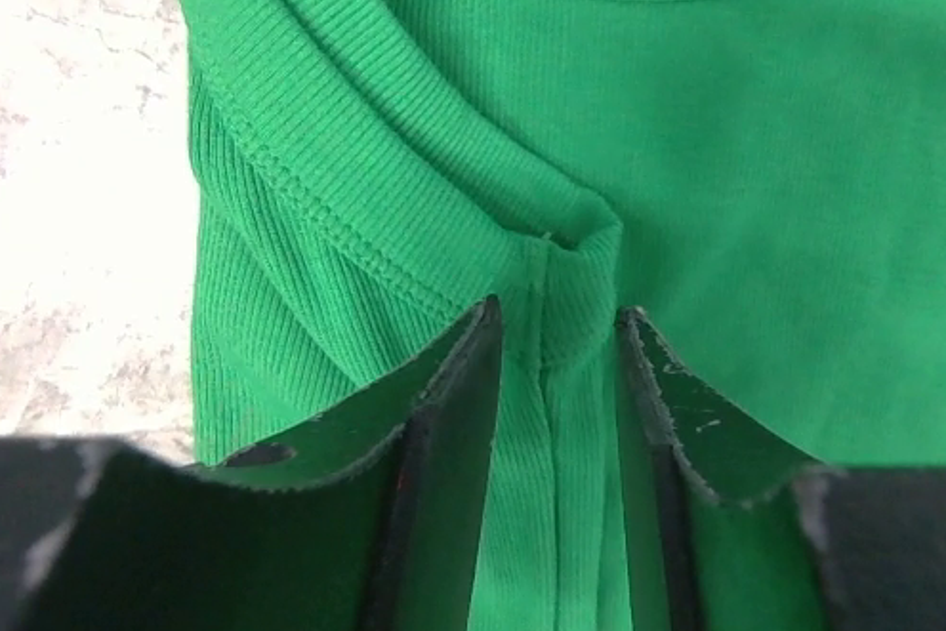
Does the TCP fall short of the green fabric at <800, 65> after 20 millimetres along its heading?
yes
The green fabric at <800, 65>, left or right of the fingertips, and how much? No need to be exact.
51 millimetres to the right
